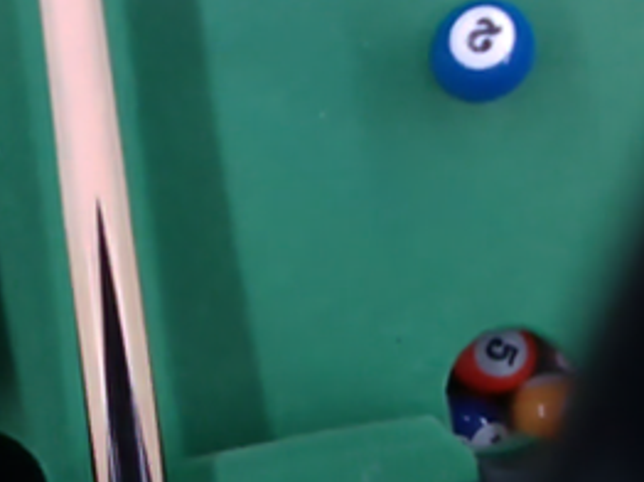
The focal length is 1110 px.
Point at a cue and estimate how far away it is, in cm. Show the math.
Position in the image: (94, 200)
Opposite edges: (74, 302), (140, 293)
Apparent size = sqrt((140 - 74)^2 + (302 - 293)^2) = 67 px
True size ≈ 1.6 cm
Distance = focal length * true size / apparent size = 1110 * 1.6 / 67 = 26.5 cm
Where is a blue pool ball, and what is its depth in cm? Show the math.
Position in the image: (483, 47)
Opposite edges: (431, 51), (534, 51)
Apparent size = 534 - 431 = 103 px
True size ≈ 2.4 cm
Distance = focal length * true size / apparent size = 1110 * 2.4 / 103 = 25.9 cm
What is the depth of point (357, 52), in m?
0.29
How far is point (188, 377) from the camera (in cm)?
29.6
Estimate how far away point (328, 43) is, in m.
0.29
